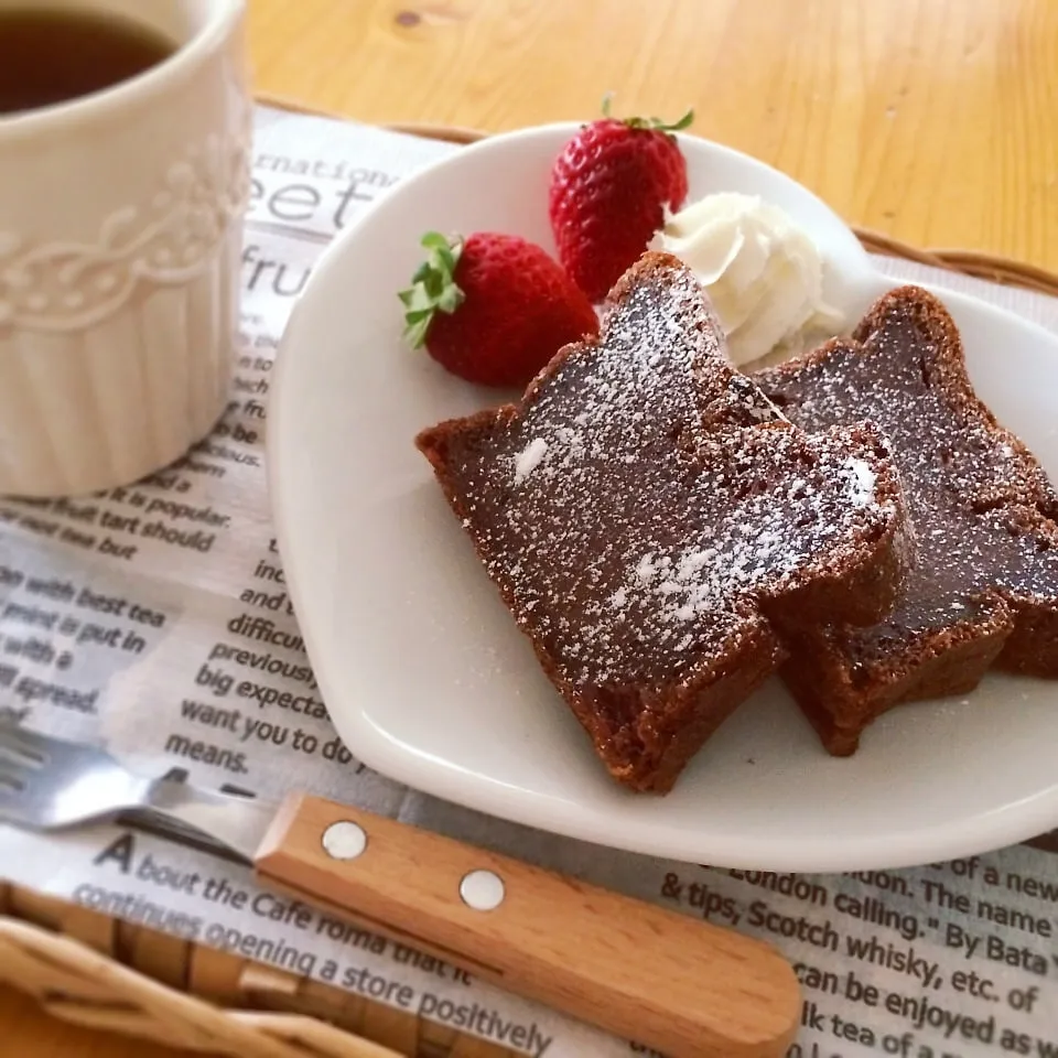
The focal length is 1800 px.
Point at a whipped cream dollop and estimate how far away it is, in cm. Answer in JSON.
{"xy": [752, 273], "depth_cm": 37.1}
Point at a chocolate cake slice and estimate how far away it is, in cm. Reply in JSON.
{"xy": [664, 522], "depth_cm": 32.4}
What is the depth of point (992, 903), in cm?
31.2
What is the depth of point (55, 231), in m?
0.298
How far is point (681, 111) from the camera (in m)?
0.468
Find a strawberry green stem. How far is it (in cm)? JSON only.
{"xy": [431, 287], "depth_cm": 36.1}
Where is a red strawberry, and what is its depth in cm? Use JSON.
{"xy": [613, 195], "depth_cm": 37.6}
